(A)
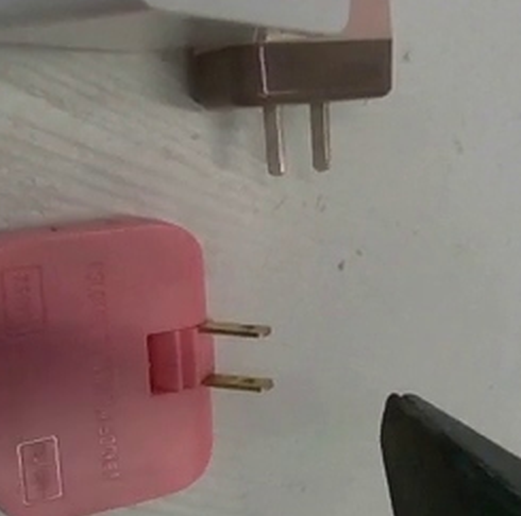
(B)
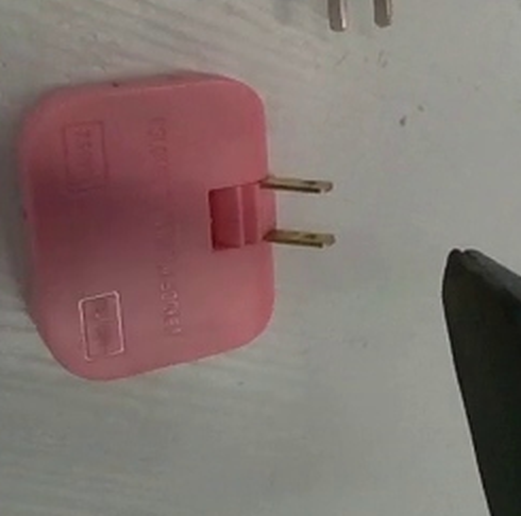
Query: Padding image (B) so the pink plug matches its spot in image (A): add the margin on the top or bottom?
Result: top
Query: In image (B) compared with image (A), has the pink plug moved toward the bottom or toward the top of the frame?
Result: toward the top
